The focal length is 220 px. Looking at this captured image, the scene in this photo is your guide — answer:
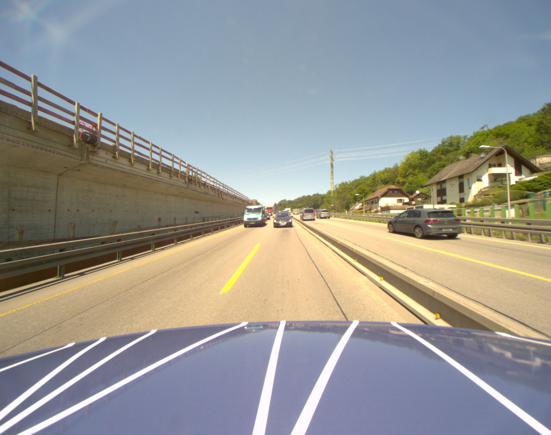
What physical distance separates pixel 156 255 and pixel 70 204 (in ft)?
14.4

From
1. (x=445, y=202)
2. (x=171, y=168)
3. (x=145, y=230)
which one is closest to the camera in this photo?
(x=145, y=230)

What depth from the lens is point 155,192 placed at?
1578 cm

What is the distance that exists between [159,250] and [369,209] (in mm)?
69631

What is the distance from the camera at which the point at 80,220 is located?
10.2 meters

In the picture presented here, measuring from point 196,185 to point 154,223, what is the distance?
607cm

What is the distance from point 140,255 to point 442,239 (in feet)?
42.8

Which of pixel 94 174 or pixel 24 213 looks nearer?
pixel 24 213

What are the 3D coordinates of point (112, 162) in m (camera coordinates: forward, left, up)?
(10.70, 7.85, 2.68)

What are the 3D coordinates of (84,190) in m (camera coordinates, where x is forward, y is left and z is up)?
(10.36, 8.88, 1.26)

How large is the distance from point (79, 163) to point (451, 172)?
58.8 metres

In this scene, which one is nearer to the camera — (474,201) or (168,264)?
(168,264)

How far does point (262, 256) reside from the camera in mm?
8025

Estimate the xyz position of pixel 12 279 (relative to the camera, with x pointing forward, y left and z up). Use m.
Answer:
(4.62, 5.34, -1.26)

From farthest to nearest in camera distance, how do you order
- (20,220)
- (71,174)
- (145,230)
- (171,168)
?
(171,168) > (145,230) > (71,174) > (20,220)

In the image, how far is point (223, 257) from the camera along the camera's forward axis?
8.31 meters

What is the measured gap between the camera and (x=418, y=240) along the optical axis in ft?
34.8

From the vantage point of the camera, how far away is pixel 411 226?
10.6 meters

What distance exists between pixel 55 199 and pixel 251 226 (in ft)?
56.1

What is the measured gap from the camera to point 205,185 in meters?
23.7

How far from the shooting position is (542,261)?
235 inches

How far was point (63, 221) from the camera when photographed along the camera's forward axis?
9420mm

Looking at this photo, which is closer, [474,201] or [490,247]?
[490,247]
